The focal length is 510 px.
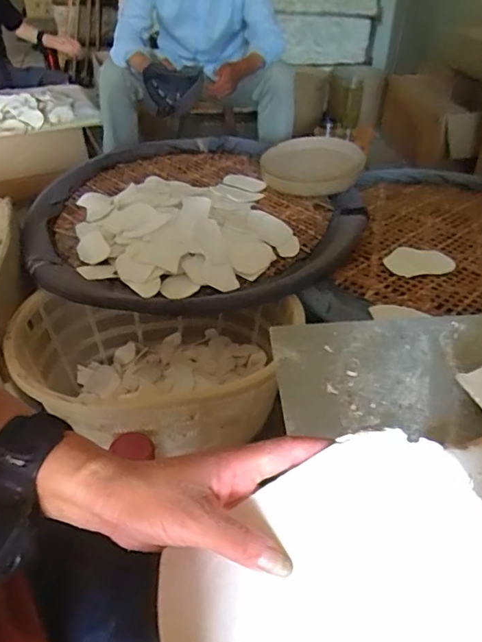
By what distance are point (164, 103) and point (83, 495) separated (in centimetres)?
166.7

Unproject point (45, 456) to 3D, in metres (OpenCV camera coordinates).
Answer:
(-0.119, 0.083, 0.309)

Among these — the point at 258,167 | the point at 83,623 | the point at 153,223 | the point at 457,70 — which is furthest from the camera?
the point at 457,70

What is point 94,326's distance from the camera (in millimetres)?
1272

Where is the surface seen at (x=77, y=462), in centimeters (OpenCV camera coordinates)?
(-9.8, 8.5, 30.5)

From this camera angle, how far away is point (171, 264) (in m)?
1.17

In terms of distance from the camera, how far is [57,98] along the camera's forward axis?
232.5 centimetres

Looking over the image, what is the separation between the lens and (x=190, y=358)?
4.127 feet

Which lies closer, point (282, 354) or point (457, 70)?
point (282, 354)

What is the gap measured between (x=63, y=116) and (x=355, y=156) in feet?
4.23

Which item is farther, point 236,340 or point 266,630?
point 236,340

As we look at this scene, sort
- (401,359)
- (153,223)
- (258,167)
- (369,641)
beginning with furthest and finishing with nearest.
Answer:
(258,167) > (153,223) > (401,359) > (369,641)

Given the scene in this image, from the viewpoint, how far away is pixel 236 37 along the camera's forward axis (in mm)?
2264

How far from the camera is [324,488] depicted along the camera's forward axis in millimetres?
306

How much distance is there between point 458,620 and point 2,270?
4.249ft

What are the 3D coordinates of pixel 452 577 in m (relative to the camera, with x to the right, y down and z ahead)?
(0.112, 0.136, 0.267)

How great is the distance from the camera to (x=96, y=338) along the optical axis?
128.1 centimetres

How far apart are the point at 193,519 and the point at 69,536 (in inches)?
5.23

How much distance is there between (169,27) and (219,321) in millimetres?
1528

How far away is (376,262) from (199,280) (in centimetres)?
42.0

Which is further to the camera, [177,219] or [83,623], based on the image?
[177,219]

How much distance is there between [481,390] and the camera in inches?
18.74

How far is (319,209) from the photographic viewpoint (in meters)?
1.41
